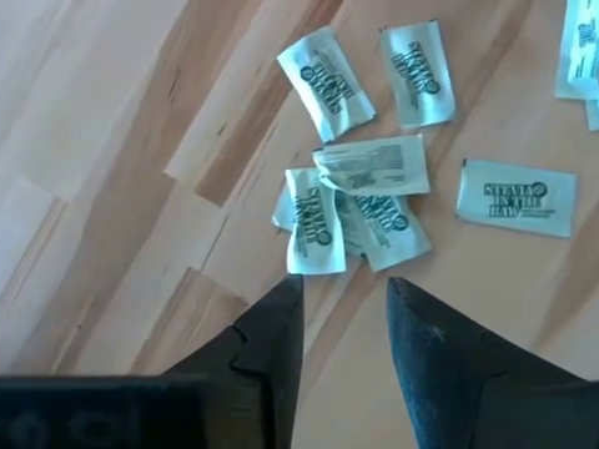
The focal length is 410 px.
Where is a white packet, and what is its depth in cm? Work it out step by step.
Pixel: (315, 64)
Edges: (301, 39), (350, 129)
Span in the image = √((350 − 301)² + (129 − 39)²) = 102 px
Real span ≈ 6.3 cm
Depth = focal length × real span ÷ span in the image = 410 × 6.3 ÷ 102 = 25.3 cm
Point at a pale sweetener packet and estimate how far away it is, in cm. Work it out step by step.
Pixel: (514, 197)
Edges: (460, 189), (575, 206)
Span in the image = √((575 − 460)² + (206 − 189)²) = 116 px
Real span ≈ 6.3 cm
Depth = focal length × real span ÷ span in the image = 410 × 6.3 ÷ 116 = 22.3 cm
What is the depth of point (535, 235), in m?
0.223
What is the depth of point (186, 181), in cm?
24.8
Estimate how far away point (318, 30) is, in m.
0.242
